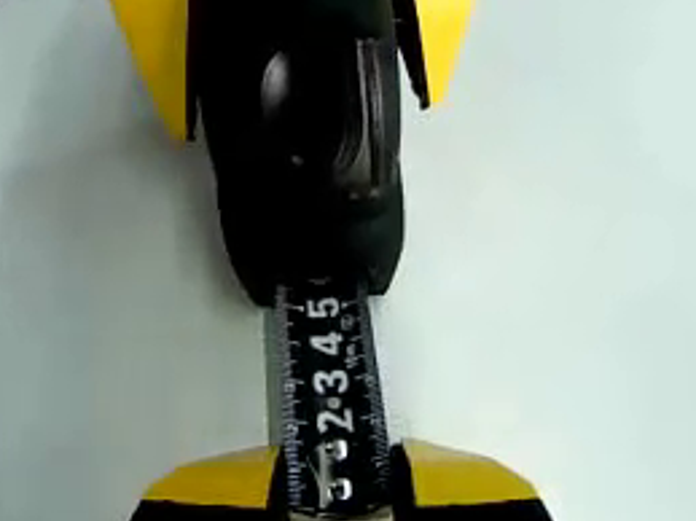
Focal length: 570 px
**Question:** I'm wondering whether the black tape measure at (331,382) is less wide than 10 millimeters. Yes or no?
**Answer:** No

**Question:** At what distance from the camera does the black tape measure at (331,382) appear? Reply in plain English.
**Answer:** Somewhere near 127 millimeters.

